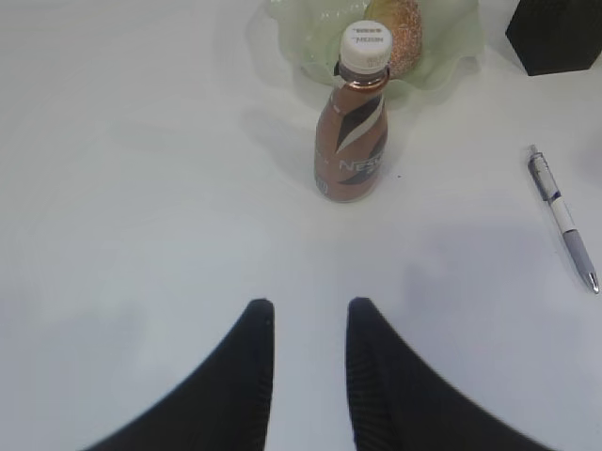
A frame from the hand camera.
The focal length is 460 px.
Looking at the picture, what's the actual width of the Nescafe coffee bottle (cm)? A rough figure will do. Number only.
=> 4
